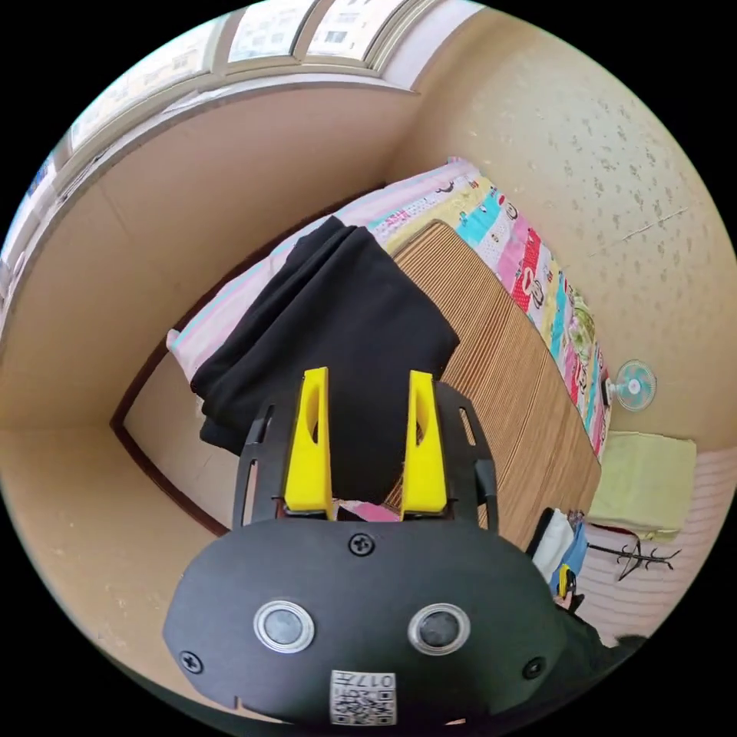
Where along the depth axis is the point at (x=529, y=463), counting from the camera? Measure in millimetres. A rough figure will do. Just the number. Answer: 616
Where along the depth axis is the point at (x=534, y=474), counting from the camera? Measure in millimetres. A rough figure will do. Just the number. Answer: 620
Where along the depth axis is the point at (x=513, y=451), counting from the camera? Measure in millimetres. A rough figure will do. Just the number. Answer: 587
